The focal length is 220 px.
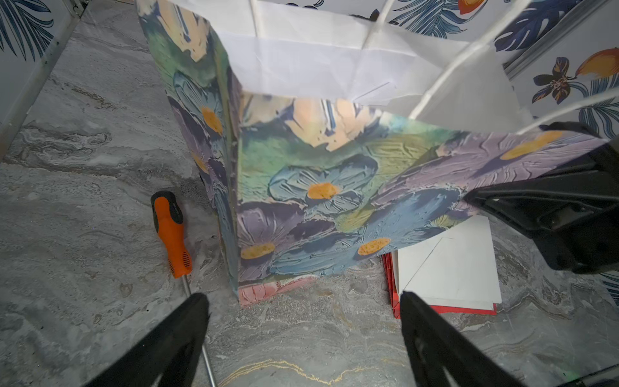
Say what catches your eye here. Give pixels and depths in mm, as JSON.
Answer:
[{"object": "screwdriver", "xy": [171, 231], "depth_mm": 274}]

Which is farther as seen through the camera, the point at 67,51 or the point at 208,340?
the point at 67,51

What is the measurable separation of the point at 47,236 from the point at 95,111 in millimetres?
182

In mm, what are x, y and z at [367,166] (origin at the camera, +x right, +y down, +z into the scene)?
(30, -7, 104)

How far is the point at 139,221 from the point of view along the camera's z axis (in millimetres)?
292

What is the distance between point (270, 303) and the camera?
0.967 ft

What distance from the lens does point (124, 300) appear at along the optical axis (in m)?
0.256

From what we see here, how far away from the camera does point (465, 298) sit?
1.170 feet

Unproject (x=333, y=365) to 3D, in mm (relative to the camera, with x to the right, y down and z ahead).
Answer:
(38, 225, 285)

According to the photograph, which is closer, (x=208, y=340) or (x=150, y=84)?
(x=208, y=340)

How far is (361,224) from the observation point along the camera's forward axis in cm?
16.5

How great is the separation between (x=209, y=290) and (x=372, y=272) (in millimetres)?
244

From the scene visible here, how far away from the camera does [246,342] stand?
270mm

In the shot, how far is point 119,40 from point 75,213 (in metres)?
0.321

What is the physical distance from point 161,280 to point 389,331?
323 mm

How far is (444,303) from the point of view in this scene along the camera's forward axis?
0.353 metres

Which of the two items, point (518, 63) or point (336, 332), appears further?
point (518, 63)

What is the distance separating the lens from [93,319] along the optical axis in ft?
0.795
